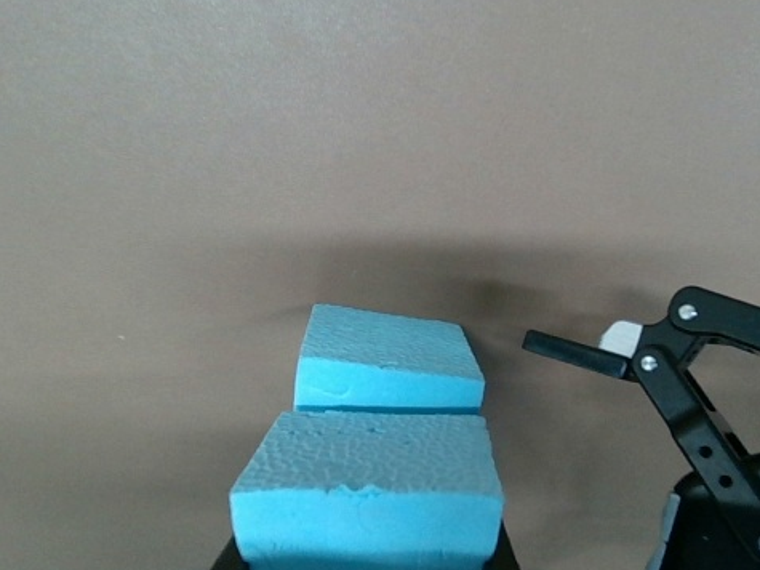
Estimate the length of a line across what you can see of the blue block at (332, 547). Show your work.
Real size: about 5.2 cm
Edge pixels: (239, 547), (495, 547)
Size in the image = 495 - 239 = 256 px
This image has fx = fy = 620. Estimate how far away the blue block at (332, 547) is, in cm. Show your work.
Depth = focal length * real size / size in the image = 620 * 5.2 / 256 = 12.6 cm
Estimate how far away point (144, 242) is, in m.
0.232
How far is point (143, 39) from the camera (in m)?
0.213
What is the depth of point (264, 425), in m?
0.258
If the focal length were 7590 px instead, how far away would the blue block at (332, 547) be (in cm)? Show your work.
Depth = focal length * real size / size in the image = 7590 * 5.2 / 256 = 154.2 cm
